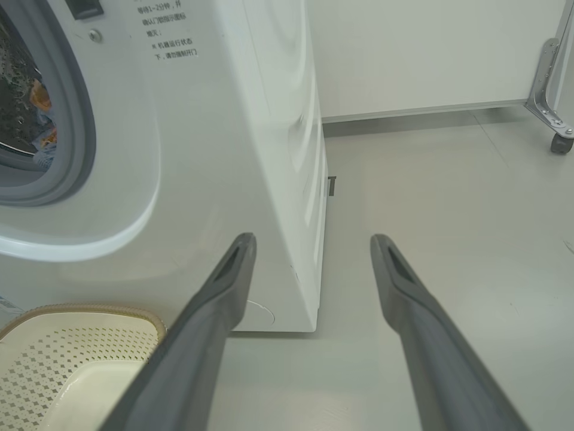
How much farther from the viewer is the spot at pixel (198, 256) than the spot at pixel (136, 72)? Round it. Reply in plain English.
That's about 0.13 metres.

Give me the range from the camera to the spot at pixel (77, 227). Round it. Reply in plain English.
About 0.37 metres from the camera.

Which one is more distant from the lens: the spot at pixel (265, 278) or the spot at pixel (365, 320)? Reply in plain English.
The spot at pixel (365, 320) lies farther out.

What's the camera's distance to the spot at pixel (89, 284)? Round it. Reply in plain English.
Its depth is about 0.43 metres.

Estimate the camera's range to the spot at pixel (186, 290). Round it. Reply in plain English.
It's 0.41 metres away.

